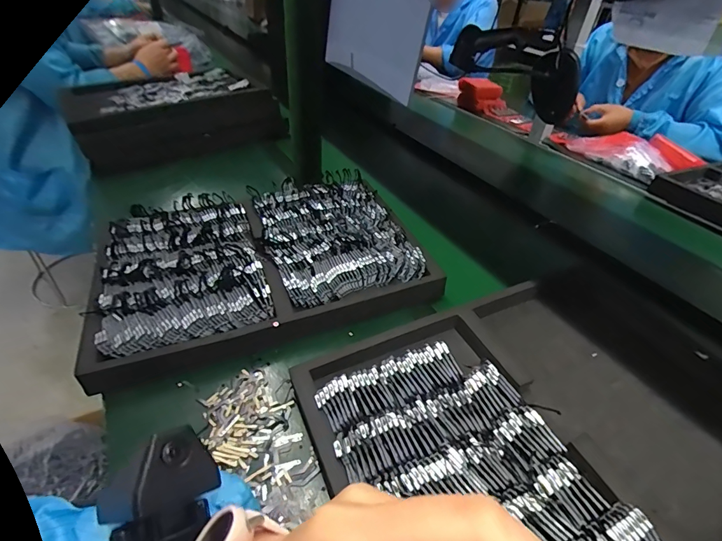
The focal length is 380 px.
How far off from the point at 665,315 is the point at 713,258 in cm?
40.9

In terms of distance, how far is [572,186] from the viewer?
39.65 inches

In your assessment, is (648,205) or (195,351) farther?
(648,205)

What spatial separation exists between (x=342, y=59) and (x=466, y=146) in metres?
0.487

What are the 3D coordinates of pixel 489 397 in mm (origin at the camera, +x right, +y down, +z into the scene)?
(125, 123, 367)

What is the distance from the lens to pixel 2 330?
1250mm

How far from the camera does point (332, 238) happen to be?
557 mm

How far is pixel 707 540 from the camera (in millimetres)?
297

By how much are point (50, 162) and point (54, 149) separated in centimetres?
6.1

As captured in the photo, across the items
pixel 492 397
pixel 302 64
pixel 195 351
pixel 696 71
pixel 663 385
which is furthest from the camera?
pixel 696 71

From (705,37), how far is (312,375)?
92.2cm

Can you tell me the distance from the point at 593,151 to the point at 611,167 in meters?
0.067

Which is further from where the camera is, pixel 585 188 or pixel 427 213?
pixel 427 213

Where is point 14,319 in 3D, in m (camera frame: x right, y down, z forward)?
(-1.168, 0.166, 1.280)

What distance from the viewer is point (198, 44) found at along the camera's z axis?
1.446m

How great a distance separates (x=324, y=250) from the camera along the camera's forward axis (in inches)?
21.03

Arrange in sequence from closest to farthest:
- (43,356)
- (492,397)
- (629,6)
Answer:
(492,397) → (629,6) → (43,356)

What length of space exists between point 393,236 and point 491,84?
91.4 centimetres

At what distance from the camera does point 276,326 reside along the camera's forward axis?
0.443 meters

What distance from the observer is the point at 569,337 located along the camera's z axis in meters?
0.461

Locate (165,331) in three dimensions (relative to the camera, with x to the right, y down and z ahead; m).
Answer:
(-0.220, 0.068, 0.427)

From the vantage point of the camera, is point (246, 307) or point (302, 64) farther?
point (302, 64)

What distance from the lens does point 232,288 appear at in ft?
1.584
